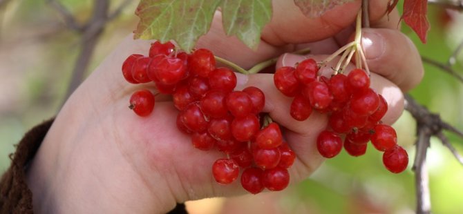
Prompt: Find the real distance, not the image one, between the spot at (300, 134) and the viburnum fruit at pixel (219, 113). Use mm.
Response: It's about 43mm.

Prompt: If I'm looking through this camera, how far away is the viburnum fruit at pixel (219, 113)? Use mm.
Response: I'd estimate 297mm.

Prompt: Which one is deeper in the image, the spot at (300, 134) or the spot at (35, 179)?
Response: That's the spot at (35, 179).

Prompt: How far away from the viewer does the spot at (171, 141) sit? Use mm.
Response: I'd estimate 337mm.

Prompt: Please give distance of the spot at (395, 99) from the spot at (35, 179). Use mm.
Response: Approximately 158mm.

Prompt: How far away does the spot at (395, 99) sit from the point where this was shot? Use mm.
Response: The camera is 335mm from the spot at (395, 99).

